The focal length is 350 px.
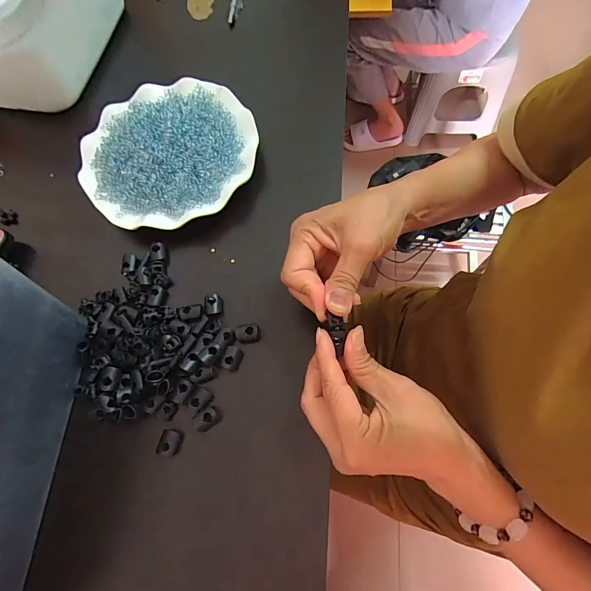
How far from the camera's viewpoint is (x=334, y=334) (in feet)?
0.833

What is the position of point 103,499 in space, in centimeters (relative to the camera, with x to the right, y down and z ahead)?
(-15.8, 16.9, 29.7)

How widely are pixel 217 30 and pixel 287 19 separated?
9.6 cm

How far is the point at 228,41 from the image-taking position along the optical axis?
1.530 ft

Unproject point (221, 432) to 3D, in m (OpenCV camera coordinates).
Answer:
(-0.062, 0.115, 0.297)

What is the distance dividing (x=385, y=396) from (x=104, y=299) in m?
0.271

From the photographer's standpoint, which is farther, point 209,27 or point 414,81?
point 414,81

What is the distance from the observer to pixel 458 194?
0.324 m

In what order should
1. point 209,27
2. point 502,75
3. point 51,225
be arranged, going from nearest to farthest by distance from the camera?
point 51,225
point 209,27
point 502,75

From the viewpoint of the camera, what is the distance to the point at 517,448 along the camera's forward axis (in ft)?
0.732

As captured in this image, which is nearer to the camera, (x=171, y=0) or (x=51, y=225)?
(x=51, y=225)

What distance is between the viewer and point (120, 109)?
39.0 cm

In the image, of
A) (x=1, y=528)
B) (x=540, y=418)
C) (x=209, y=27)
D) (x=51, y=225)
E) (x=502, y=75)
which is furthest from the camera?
(x=502, y=75)

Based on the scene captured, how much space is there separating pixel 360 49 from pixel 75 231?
2.900 feet

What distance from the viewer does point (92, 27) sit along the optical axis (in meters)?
0.425

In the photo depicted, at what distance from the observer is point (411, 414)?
229mm

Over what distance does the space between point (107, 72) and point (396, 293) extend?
0.504 metres

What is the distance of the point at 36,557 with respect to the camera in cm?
28.2

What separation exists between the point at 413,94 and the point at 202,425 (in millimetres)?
1409

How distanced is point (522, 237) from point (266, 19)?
444mm

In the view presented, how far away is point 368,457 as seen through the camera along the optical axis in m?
0.216

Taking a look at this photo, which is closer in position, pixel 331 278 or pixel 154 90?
pixel 331 278

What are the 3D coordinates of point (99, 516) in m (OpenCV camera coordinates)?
(-0.159, 0.180, 0.293)
